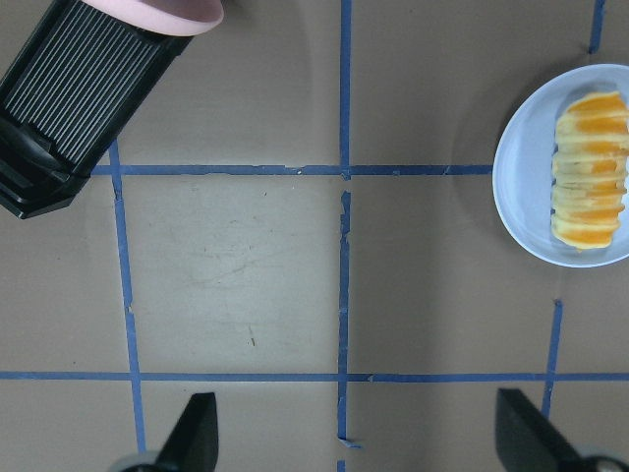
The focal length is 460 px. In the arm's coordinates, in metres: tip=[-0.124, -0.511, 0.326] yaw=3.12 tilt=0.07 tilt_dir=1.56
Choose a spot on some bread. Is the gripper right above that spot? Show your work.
Bread: pixel (590, 169)
Spot straight below the gripper: (330, 233)
Offset right in the picture ≈ 0.243 m
Offset up in the picture ≈ 0.065 m
Picture right, in the arm's axes = (cos(yaw), sin(yaw)) = (cos(3.12), sin(3.12)) = (-1.000, 0.022)
Picture up, in the arm's axes = (-sin(yaw), cos(yaw)) = (-0.022, -1.000)
Move = offset right × picture right + offset up × picture up = 0.243 × (-1.000, 0.022) + 0.065 × (-0.022, -1.000) = (-0.244, -0.060) m
New position = tip + move = (-0.124, -0.511) + (-0.244, -0.060) = (-0.368, -0.571) m
Length of the move = √((-0.244)² + (-0.060)²) = 0.251 m
Lined up (within 0.02 m)? 0.251 ≥ 0.02, so no
